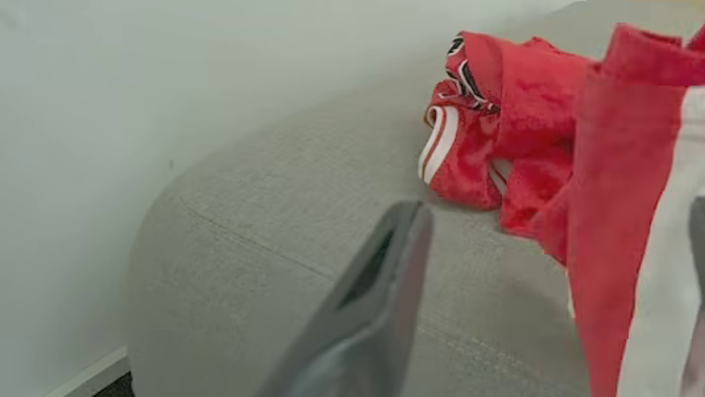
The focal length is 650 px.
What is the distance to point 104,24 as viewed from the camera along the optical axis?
60.9 cm

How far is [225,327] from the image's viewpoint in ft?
1.678

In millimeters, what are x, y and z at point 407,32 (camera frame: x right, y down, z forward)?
(80, -246, 961)

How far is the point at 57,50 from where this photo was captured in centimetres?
58.9

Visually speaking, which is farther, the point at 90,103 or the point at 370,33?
the point at 370,33

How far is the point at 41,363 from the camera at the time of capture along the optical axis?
2.294 ft

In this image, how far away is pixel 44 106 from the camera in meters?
0.601

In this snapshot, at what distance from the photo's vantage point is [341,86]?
2.928 feet

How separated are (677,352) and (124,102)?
22.01 inches

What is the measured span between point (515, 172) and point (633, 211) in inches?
9.65

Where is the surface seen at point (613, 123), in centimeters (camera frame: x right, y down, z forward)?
(9.7, -2.8, 22.9)

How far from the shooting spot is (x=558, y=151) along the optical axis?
0.457 metres

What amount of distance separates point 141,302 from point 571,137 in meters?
0.361

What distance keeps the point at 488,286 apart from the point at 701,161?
252 mm

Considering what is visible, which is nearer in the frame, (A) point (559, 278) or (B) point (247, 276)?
(A) point (559, 278)

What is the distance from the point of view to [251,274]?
500mm

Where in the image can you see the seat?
(295, 285)

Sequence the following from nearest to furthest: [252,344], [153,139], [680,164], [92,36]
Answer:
[680,164] < [252,344] < [92,36] < [153,139]
